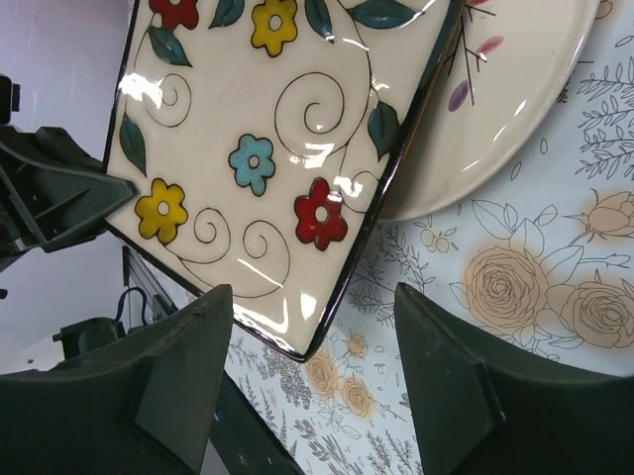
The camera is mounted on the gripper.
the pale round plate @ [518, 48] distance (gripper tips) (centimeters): 13
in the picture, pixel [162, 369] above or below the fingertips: below
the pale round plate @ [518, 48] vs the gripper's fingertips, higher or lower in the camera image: higher
